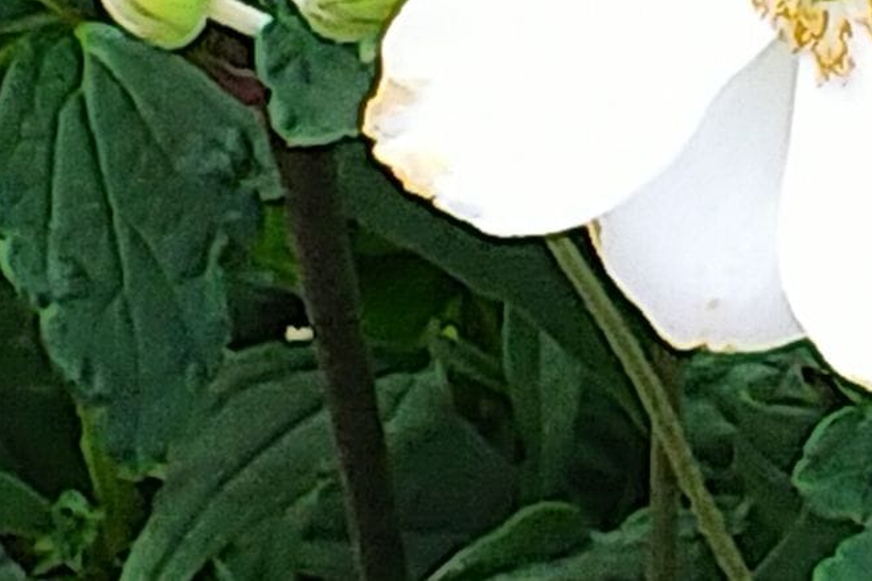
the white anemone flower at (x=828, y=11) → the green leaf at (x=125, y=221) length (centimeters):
11
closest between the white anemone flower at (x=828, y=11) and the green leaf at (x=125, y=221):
white anemone flower
